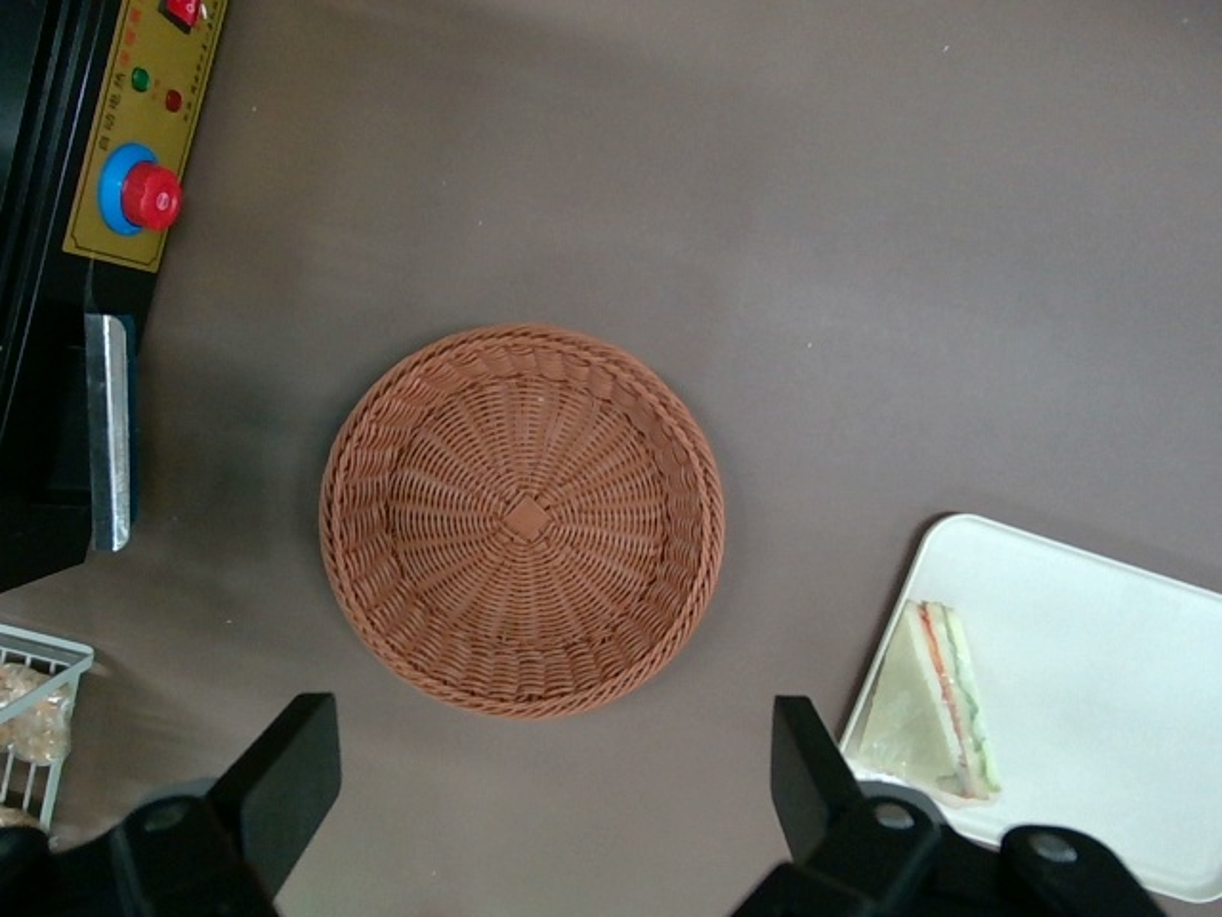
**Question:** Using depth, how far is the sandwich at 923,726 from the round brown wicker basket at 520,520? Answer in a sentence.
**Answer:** The Euclidean distance from the sandwich at 923,726 to the round brown wicker basket at 520,520 measures 13.5 in.

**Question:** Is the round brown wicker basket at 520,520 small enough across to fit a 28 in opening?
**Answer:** Yep.

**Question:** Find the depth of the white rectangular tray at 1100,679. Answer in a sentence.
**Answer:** The white rectangular tray at 1100,679 appears at a camera distance of 24.4 in.

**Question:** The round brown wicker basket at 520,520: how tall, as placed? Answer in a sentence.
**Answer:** In this pose, the height of the round brown wicker basket at 520,520 is 2.3 in.

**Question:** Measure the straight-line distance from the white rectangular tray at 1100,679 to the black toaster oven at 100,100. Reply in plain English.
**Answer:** Straight-line distance, the white rectangular tray at 1100,679 to the black toaster oven at 100,100: 32.7 in.

